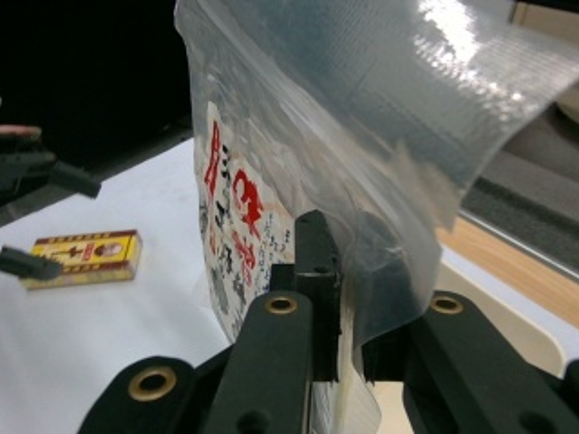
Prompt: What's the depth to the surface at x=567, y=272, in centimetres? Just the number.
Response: 111.9

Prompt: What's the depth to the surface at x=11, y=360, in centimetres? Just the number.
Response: 39.4

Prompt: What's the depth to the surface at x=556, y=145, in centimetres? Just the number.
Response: 153.5

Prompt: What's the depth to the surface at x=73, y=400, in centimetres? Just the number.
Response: 36.1

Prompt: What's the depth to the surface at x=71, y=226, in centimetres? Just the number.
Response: 52.4

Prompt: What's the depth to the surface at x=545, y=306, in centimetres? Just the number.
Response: 40.8

